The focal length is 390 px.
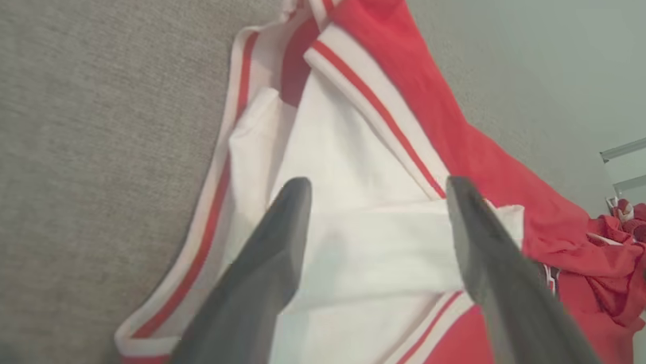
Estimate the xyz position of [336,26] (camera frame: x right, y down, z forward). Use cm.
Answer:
(0.4, -5.3, 13.1)

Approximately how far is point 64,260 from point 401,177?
0.390 feet

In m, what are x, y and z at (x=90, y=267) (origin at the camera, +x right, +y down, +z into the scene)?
(-0.062, 0.023, 0.115)

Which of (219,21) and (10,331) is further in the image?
(219,21)

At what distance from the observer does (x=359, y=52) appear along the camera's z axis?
13.6 centimetres

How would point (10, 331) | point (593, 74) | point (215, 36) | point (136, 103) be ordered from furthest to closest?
point (593, 74), point (215, 36), point (136, 103), point (10, 331)

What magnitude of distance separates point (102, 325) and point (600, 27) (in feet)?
3.283

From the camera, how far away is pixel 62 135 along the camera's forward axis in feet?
0.388

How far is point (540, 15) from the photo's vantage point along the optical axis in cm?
74.6

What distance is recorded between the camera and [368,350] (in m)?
0.149

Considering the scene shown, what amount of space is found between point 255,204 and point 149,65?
59mm

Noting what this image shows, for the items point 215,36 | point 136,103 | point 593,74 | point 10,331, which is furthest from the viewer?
point 593,74

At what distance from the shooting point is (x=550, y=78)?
0.913 m

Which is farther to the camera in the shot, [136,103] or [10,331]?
[136,103]

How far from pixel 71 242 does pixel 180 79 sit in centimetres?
6.3

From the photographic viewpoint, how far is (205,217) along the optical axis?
5.36 inches

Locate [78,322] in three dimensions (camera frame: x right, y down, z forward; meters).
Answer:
(-0.062, 0.036, 0.111)

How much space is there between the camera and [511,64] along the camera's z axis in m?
0.401

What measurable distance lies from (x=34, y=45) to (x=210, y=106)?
0.052 m

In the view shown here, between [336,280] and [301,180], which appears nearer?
[301,180]

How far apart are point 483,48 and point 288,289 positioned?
1.141ft

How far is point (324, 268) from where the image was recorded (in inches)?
5.65

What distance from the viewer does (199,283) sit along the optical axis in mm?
129
